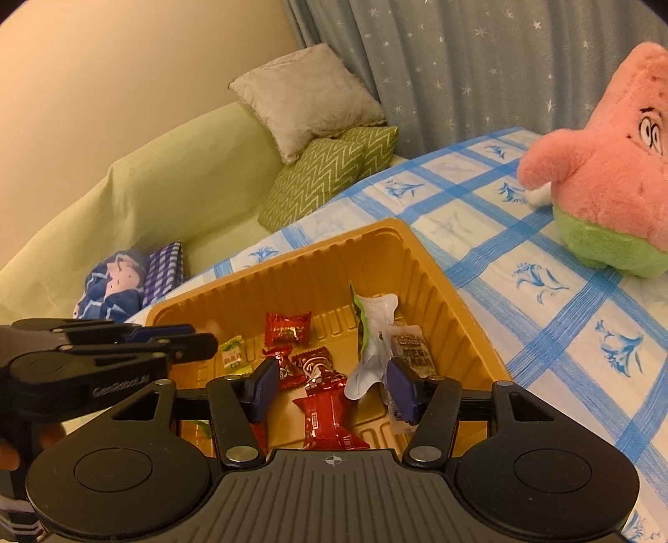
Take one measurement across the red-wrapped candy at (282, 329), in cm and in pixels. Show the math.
Physical size ≈ 4.5 cm
Opposite edges: (265, 330), (310, 329)
Apparent size = sqrt((310 - 265)^2 + (330 - 329)^2) = 45 px
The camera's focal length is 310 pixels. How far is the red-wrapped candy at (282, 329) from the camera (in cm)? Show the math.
Depth = focal length * physical size / apparent size = 310 * 4.5 / 45 = 31.0 cm
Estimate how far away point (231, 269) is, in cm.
41.3
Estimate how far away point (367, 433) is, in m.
0.22
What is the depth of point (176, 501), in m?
0.04
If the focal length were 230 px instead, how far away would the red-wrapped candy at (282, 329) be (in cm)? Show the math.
Depth = focal length * physical size / apparent size = 230 * 4.5 / 45 = 23.0 cm
